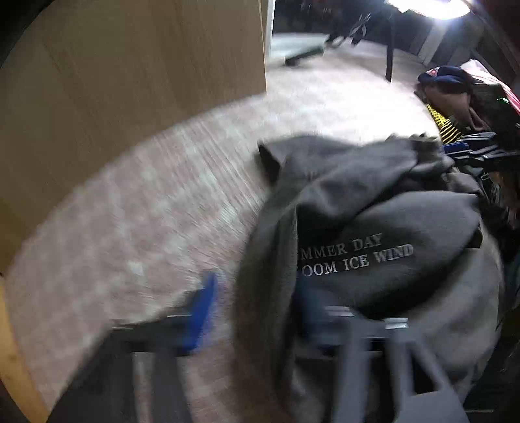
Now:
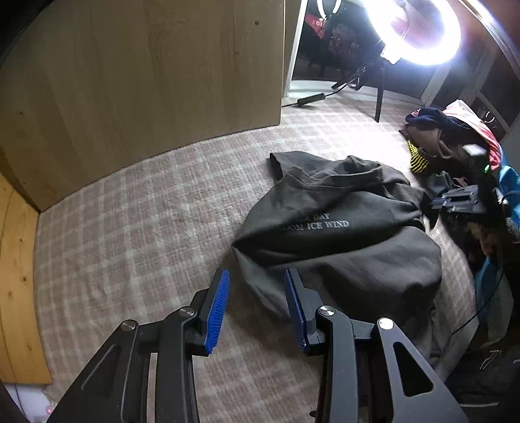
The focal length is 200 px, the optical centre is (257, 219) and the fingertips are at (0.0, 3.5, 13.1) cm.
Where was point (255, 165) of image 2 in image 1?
[236, 167]
